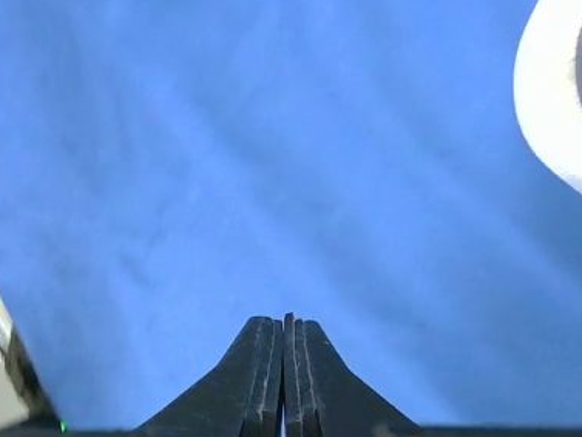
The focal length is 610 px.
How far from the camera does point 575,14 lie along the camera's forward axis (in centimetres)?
11.4

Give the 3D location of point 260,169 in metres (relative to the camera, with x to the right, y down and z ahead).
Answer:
(-0.014, -0.022, 0.270)

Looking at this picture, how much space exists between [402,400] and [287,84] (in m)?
0.14

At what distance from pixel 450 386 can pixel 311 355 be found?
0.14 m

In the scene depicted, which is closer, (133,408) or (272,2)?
(272,2)

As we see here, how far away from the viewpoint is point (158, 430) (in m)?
0.07

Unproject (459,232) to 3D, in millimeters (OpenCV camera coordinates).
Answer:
(59, 5, 212)

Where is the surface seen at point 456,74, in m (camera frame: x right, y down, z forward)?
(0.054, -0.047, 0.202)

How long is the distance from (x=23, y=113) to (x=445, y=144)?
1.019 ft

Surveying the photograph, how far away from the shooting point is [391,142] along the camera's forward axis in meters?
0.22

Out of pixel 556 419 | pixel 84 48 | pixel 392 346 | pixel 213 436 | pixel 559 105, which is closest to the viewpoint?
pixel 213 436

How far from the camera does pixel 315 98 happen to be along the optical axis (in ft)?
0.80

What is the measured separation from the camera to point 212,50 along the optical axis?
10.83 inches

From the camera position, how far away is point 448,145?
8.21 inches

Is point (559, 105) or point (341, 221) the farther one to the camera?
point (341, 221)

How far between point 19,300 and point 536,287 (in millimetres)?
412

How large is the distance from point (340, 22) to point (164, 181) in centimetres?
13.5

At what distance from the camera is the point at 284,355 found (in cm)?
11.0

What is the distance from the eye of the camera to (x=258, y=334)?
123 millimetres

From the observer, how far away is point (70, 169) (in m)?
0.38

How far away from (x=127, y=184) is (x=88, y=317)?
114 millimetres

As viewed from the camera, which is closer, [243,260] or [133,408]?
[243,260]

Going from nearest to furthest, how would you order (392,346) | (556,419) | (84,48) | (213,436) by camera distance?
(213,436) < (556,419) < (392,346) < (84,48)
